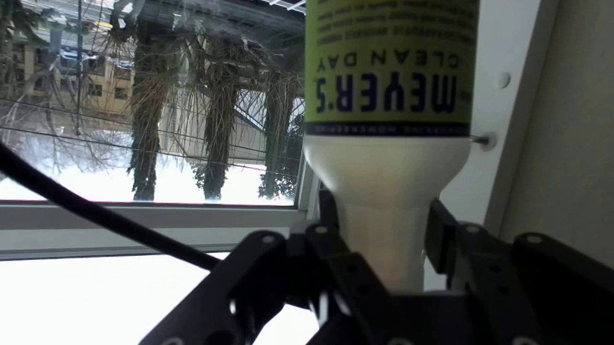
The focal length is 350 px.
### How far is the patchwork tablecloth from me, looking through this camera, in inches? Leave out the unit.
not in frame

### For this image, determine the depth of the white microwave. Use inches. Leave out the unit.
no white microwave visible

